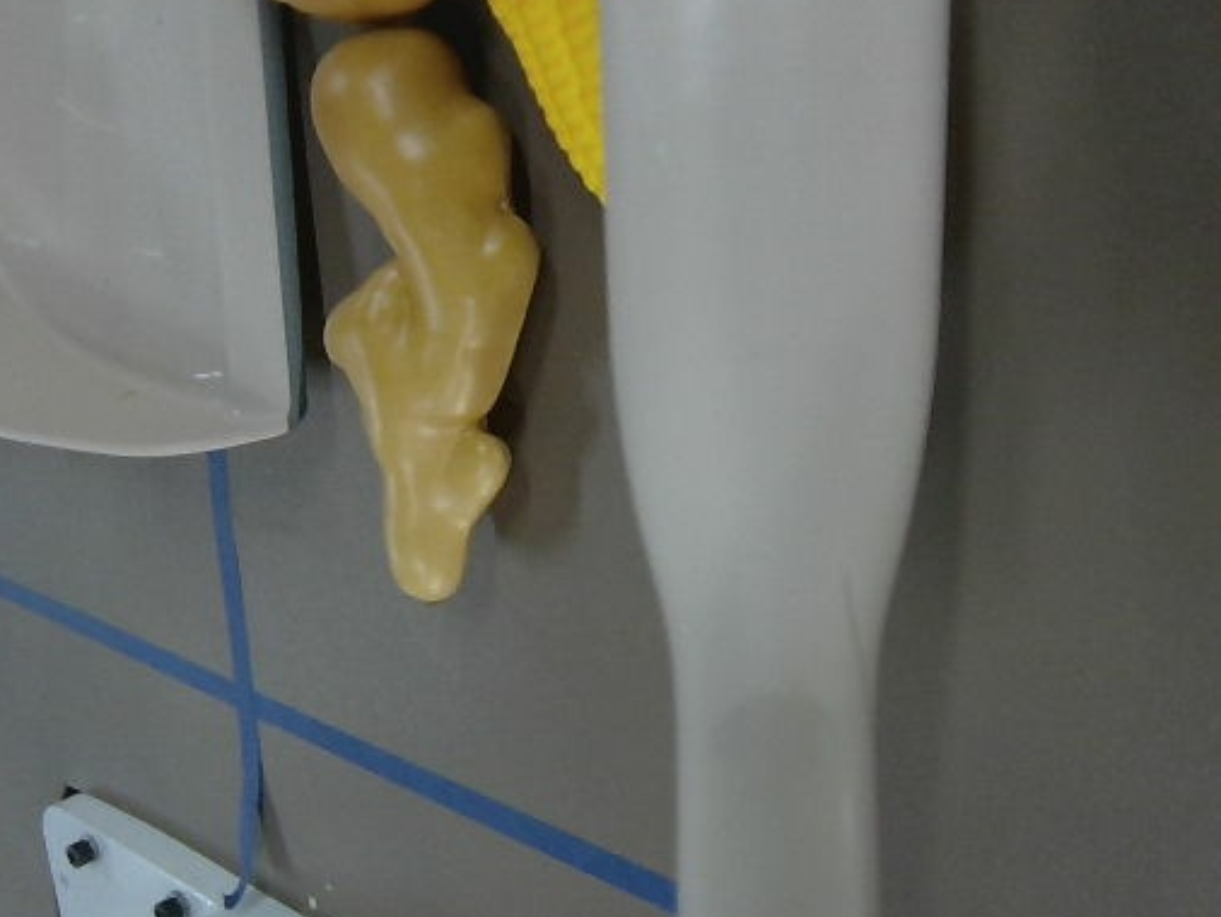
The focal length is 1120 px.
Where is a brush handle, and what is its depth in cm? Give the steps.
Pixel: (773, 20)
Edges: (628, 468), (915, 468)
Size in pixels = 915 - 628 = 287 px
Actual size ~ 3.5 cm
Depth = focal length * actual size / size in pixels = 1120 * 3.5 / 287 = 13.7 cm
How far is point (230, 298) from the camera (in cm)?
32.2
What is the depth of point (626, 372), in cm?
13.9
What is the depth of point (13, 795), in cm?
51.3
